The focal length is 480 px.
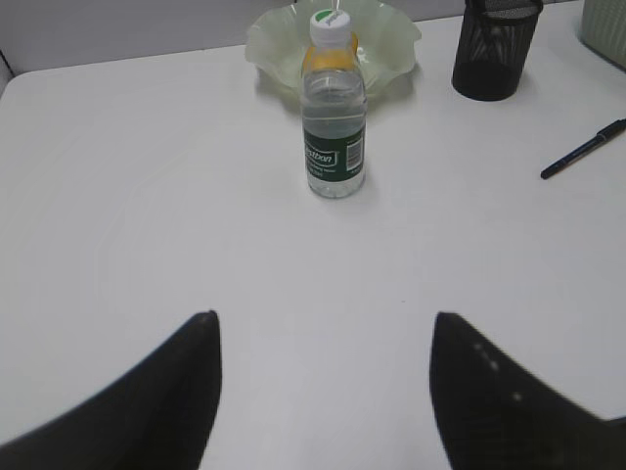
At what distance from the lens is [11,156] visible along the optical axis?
21.54 inches

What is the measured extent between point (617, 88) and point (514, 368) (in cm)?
61.6

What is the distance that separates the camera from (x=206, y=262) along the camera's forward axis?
0.437 m

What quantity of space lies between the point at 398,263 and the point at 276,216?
127 mm

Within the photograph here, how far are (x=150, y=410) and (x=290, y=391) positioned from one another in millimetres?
295

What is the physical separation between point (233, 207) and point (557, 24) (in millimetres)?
537

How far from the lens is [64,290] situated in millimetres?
424

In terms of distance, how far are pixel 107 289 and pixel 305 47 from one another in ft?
1.340

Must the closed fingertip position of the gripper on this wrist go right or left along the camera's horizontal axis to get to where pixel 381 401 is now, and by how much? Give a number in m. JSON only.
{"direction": "right", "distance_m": 0.047}

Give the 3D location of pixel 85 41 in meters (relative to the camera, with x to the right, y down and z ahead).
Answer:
(-0.302, -0.235, 0.645)

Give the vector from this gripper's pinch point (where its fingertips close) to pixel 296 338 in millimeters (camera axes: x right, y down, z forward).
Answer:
(-15, 63, 263)

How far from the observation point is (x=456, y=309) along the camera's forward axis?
1.294 ft

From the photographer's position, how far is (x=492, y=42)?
0.532 metres

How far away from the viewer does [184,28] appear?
656mm

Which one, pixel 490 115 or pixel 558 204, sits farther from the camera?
pixel 490 115

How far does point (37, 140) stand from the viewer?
0.564m

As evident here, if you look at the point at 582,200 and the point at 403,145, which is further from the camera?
the point at 403,145

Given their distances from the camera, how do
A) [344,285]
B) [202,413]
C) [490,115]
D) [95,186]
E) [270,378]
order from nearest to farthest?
[202,413] → [270,378] → [344,285] → [95,186] → [490,115]

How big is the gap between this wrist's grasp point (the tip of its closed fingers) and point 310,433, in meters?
0.245

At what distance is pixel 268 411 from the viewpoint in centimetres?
34.7

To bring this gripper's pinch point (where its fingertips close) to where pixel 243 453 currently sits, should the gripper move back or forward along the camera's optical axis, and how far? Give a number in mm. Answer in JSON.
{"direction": "forward", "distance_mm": 209}

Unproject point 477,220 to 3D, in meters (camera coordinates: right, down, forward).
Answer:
(0.155, 0.002, 0.455)

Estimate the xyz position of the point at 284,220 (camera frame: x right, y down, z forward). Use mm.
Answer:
(-28, 2, 466)

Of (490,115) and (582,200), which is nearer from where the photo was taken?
(582,200)

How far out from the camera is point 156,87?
2.048ft

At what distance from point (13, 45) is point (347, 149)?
1.618 feet

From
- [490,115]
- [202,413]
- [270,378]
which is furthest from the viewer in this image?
[490,115]
